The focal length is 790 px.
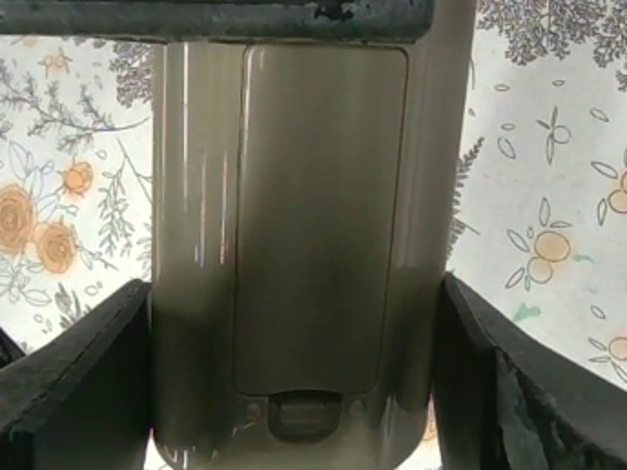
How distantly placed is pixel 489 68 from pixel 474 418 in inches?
8.73

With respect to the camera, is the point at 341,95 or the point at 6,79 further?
the point at 6,79

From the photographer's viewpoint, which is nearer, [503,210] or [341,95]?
[341,95]

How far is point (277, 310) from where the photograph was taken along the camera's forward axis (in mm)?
123

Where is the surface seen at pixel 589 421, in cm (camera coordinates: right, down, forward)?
(2.8, 1.9, 8.1)

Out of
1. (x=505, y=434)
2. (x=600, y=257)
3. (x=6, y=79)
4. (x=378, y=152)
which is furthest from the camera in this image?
(x=6, y=79)

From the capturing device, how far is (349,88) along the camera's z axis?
0.11 metres

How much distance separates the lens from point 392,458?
0.450ft

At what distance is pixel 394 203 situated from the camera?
0.12m

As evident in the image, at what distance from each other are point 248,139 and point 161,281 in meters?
0.03

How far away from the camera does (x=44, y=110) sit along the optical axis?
42.9cm

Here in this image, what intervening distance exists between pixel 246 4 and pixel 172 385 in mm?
65

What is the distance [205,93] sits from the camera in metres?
0.11

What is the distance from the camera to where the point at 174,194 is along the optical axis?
0.12 m

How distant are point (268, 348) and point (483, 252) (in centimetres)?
19.6

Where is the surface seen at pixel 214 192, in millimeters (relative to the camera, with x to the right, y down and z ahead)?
(-15, -6, 116)

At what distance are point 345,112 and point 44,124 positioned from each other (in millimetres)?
352

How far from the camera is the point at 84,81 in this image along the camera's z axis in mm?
415

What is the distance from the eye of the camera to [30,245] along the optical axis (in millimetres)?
432

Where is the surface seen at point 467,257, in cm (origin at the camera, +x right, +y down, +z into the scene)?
(6.0, 0.9, 30.9)

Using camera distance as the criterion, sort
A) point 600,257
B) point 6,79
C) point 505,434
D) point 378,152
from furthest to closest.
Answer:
point 6,79
point 600,257
point 378,152
point 505,434

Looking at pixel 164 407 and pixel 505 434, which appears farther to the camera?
pixel 164 407
